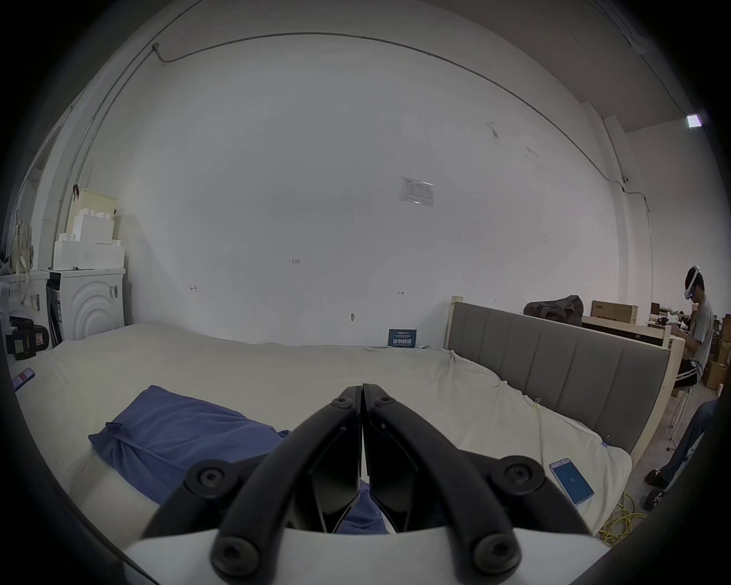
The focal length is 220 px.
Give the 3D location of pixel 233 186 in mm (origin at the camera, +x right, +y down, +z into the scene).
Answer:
(-778, -632, 1025)

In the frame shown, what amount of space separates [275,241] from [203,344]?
2.218ft

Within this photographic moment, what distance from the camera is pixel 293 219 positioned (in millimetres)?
1110

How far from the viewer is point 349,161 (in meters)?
1.136

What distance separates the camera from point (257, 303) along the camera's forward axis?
1105mm

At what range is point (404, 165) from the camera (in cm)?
119.5

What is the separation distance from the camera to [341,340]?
3.951ft

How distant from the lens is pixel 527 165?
139.1 cm

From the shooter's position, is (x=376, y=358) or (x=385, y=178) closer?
(x=376, y=358)

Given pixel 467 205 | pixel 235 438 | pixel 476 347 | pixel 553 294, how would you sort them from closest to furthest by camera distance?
pixel 235 438, pixel 476 347, pixel 467 205, pixel 553 294

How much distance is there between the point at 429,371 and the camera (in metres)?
0.854

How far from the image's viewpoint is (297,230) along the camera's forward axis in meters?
1.119

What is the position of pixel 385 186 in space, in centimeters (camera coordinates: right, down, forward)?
(11.7, -63.4, 118.6)

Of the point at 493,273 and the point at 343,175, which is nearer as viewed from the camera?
the point at 343,175

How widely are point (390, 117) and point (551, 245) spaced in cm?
175.1

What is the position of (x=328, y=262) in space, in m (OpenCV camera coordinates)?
(-0.204, -0.168, 1.162)

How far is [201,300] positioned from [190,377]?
0.656m

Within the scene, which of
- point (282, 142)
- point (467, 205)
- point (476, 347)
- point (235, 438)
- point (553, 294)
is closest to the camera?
point (235, 438)

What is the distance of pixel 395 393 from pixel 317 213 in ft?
3.187

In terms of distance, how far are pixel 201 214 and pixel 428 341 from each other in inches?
63.44

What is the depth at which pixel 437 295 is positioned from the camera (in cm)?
129.2

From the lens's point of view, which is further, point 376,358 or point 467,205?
point 467,205

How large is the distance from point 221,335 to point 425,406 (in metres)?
1.139
